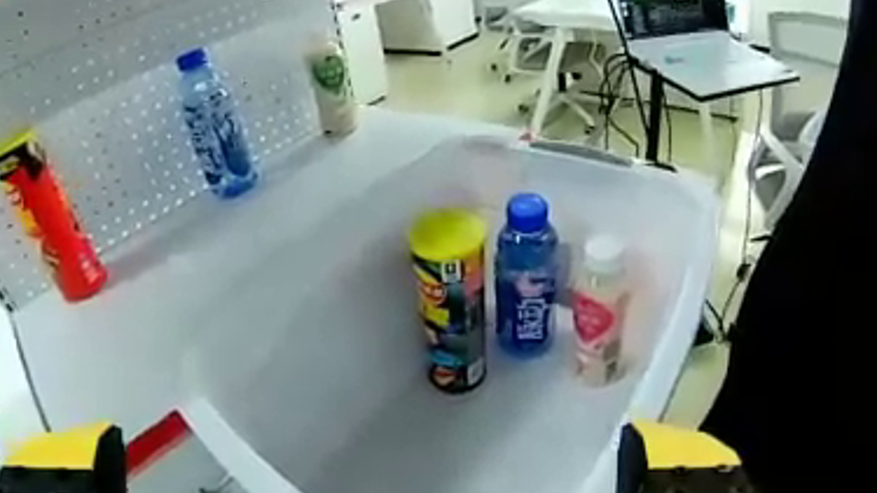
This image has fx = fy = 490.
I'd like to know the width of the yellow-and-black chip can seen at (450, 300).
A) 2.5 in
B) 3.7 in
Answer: A
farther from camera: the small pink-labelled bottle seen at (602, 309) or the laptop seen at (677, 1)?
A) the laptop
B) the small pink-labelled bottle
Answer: A
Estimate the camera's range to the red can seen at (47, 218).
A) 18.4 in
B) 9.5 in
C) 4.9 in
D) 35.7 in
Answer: A
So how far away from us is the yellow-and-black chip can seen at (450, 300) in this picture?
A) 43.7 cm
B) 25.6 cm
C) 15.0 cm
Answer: A
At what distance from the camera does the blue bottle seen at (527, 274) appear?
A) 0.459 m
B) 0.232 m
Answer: A
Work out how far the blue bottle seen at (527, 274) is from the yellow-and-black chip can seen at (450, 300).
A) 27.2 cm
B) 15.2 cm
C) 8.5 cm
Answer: C
